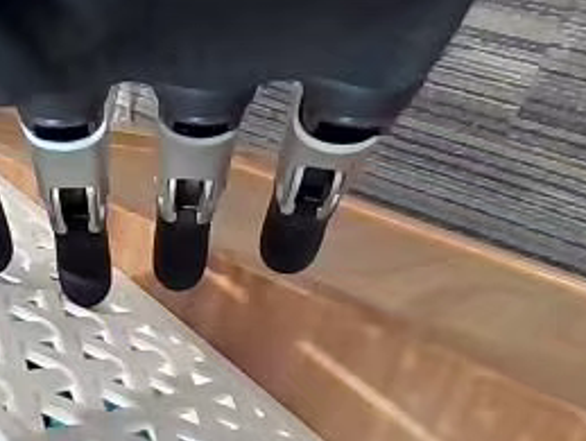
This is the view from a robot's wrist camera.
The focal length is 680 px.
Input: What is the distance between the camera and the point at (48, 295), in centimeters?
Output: 19 centimeters
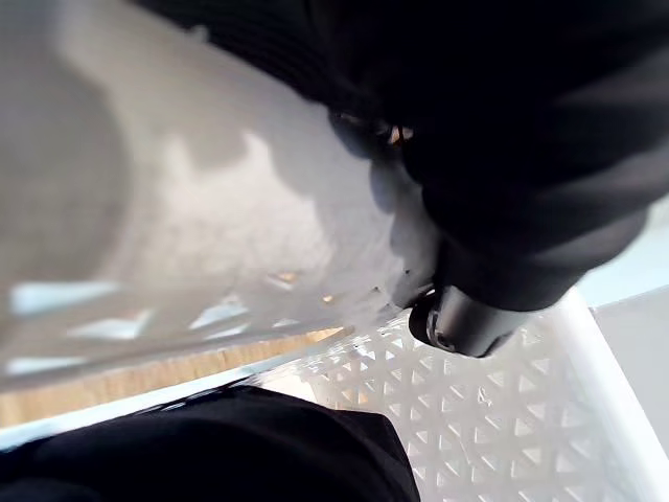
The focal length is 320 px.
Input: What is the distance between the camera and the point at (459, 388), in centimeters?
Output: 15 centimeters
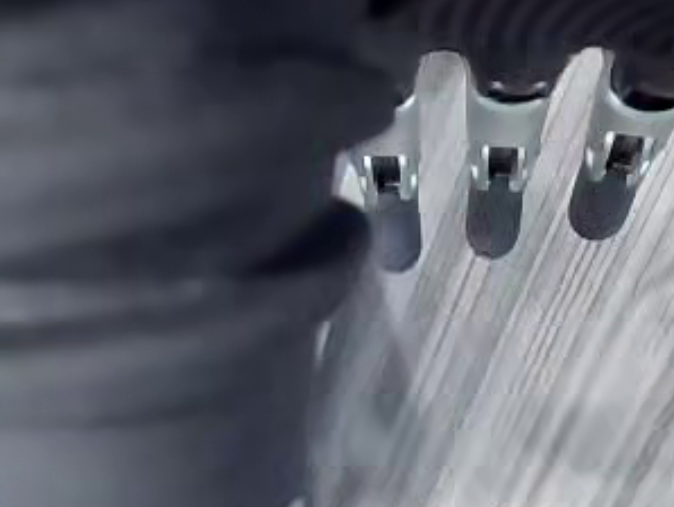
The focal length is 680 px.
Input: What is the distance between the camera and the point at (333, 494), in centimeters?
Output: 69 centimeters
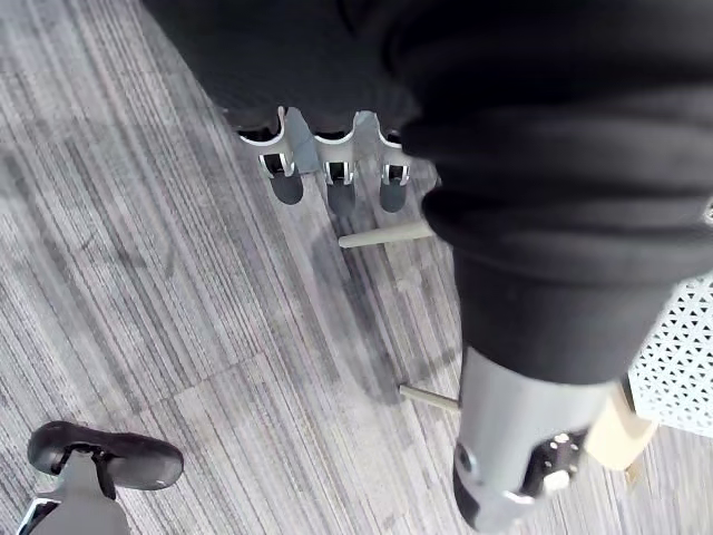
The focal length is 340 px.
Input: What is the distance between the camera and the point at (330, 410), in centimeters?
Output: 67 centimeters
